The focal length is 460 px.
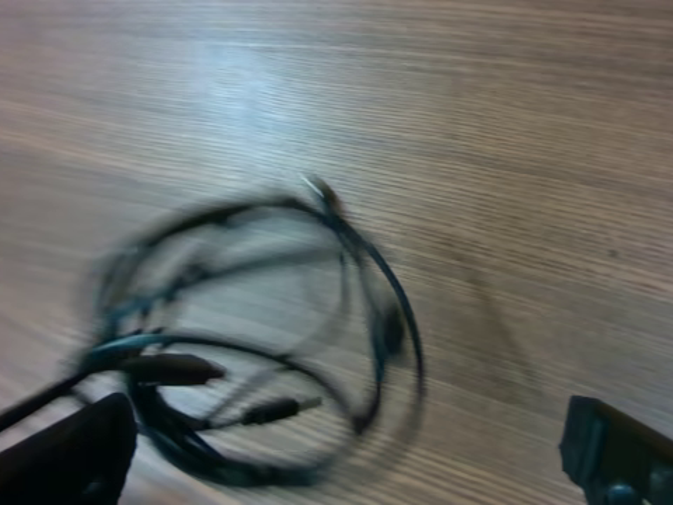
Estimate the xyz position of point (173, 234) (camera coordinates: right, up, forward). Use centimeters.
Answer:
(-11.9, 1.3, 33.7)

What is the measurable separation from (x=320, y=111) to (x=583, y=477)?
0.821 feet

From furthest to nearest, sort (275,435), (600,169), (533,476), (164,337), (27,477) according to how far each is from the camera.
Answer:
(164,337), (275,435), (533,476), (600,169), (27,477)

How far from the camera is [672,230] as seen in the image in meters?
0.228

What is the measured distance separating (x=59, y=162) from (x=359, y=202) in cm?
25.2

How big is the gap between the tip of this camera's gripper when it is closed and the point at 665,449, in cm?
5.4

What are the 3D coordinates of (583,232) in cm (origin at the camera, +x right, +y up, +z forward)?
(13.6, 1.1, 24.3)

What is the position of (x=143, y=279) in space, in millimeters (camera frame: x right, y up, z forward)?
(-145, -21, 350)

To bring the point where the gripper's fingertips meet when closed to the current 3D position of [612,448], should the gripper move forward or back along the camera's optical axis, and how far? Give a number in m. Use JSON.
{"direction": "back", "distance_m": 0.018}

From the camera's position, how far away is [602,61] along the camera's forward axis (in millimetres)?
233

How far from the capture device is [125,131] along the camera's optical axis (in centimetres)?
34.4

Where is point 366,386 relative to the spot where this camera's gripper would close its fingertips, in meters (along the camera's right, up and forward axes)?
(0.016, -0.052, 0.200)

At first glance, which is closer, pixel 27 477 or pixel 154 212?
pixel 27 477

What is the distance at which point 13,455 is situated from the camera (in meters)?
0.068

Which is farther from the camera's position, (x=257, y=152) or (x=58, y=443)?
(x=257, y=152)

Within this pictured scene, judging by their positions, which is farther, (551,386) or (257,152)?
(257,152)

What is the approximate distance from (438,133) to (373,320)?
0.398 ft

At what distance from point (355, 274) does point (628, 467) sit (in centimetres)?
22.2

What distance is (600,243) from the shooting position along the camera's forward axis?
9.47 inches

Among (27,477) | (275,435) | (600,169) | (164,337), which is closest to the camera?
(27,477)

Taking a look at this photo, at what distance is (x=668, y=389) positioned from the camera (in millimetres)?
235

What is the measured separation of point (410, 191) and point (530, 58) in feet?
0.324

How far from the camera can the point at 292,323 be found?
0.309 meters

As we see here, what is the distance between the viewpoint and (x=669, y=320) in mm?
232

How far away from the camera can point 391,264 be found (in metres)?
0.282

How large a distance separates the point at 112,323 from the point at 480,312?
0.279m

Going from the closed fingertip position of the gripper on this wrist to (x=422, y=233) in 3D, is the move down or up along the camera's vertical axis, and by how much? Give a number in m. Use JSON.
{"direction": "up", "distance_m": 0.046}
